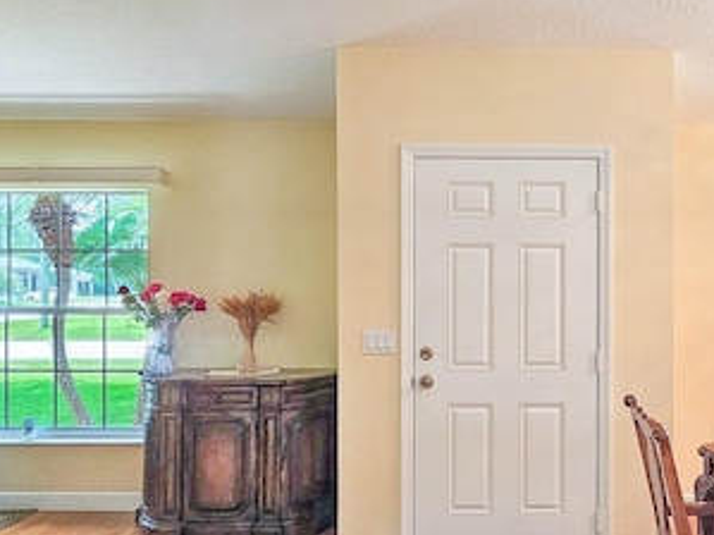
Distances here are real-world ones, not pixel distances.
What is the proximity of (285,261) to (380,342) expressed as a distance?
1.53 meters

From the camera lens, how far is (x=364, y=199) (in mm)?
3499

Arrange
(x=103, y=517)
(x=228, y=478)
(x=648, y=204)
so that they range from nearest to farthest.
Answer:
(x=648, y=204) → (x=228, y=478) → (x=103, y=517)

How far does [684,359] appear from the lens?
4.30 metres

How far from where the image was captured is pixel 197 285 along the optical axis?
16.2ft

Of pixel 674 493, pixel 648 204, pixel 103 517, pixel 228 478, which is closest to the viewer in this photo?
pixel 674 493

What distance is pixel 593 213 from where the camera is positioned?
328cm

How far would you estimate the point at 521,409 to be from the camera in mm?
3327

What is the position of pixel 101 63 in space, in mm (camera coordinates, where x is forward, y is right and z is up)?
(4024, -1247, 1043)

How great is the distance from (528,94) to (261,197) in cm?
213

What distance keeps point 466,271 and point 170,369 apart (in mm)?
2080

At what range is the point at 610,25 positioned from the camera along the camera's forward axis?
2.99 metres

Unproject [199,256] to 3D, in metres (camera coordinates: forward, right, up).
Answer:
(4.96, -0.97, 0.06)

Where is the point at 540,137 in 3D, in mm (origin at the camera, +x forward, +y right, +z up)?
(3331, 908, 638)

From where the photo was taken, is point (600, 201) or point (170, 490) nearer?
point (600, 201)

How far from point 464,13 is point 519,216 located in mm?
964

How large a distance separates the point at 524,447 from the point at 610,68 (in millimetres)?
1915

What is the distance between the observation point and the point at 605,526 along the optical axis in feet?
10.5

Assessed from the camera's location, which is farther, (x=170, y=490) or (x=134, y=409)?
(x=134, y=409)

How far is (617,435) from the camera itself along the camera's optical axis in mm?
3218

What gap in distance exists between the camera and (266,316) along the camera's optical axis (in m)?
4.69

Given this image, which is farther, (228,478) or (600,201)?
(228,478)

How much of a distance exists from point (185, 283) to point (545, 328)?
8.50 feet
